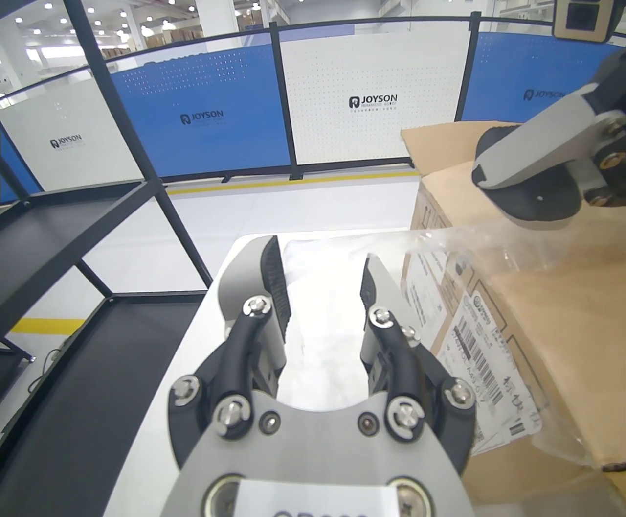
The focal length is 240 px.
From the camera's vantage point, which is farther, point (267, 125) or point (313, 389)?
point (267, 125)

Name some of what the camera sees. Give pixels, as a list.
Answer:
- clear bag [455,240]

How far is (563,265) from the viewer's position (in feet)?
0.399

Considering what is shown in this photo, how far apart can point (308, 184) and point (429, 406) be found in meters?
2.468

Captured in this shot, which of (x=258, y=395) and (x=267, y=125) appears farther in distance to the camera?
(x=267, y=125)

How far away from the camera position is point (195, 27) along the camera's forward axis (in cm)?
235.7

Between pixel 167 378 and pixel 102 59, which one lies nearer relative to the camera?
pixel 167 378

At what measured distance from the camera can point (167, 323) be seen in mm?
636

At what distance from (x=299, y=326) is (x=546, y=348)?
0.824 feet

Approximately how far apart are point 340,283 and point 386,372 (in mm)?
285

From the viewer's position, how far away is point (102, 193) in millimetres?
469

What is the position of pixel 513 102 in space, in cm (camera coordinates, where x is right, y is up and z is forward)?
(177.7, 143.6, 197.4)

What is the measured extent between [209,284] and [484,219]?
26.51 inches

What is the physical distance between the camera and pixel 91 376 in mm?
523

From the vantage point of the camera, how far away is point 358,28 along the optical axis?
1.739 m

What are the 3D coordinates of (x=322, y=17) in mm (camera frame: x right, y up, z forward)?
(39, 2585, 2341)

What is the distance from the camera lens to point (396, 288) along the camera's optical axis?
108 millimetres

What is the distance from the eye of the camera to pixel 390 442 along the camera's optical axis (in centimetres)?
5.3
